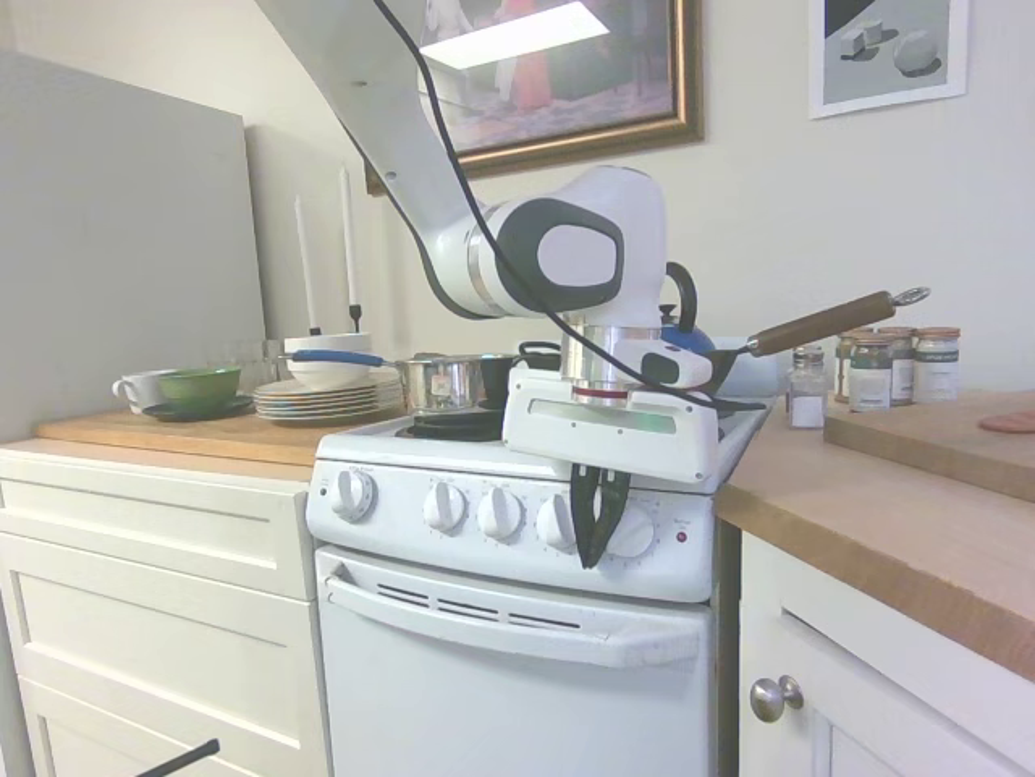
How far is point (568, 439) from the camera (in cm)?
57.7
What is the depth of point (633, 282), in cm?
52.1
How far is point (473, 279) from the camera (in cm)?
50.5
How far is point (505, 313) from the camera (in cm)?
51.2
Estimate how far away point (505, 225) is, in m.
0.465
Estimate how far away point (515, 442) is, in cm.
60.9
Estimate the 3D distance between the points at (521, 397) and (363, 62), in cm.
30.6
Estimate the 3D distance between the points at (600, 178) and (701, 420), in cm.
20.8
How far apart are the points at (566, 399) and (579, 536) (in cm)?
12.7
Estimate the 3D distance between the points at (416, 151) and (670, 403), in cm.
29.2
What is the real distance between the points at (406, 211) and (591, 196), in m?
0.158
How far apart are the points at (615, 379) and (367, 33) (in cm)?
30.4
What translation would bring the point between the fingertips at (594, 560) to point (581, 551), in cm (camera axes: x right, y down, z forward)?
-1.3, -1.0, -0.6
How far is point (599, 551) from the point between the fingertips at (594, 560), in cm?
2.0
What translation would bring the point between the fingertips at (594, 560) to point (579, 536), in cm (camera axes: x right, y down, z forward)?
-1.4, -2.4, -0.6
